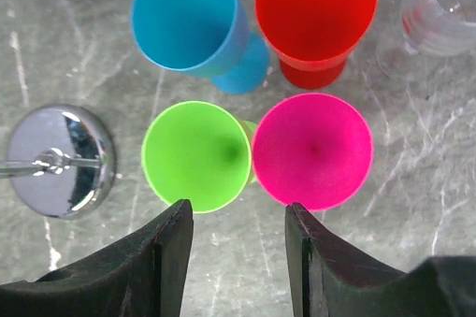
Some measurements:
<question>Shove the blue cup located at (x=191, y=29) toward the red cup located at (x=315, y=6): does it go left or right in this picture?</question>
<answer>Right</answer>
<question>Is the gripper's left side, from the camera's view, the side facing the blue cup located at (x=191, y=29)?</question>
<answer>Yes</answer>
